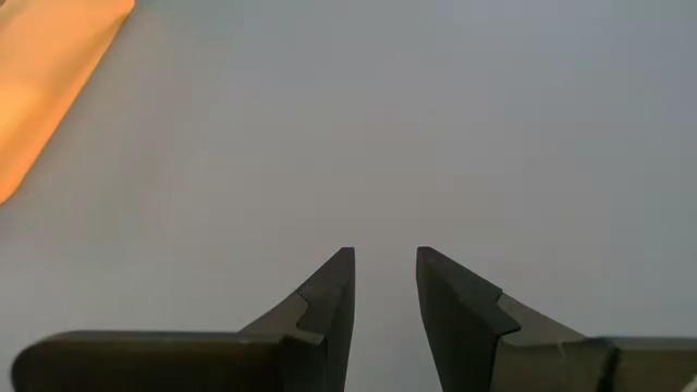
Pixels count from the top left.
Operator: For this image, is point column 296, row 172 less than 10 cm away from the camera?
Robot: No
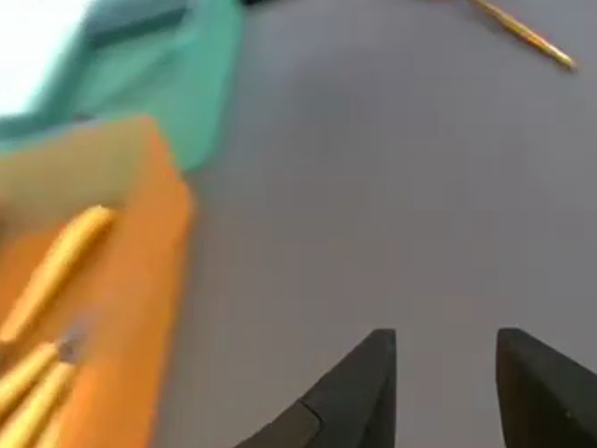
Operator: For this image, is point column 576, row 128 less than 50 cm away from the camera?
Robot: Yes
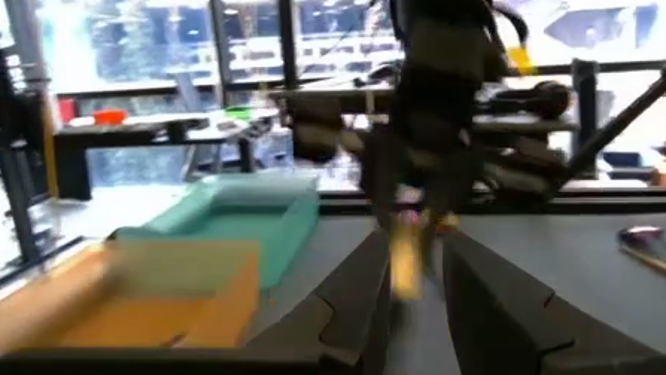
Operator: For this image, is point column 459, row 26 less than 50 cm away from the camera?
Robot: Yes
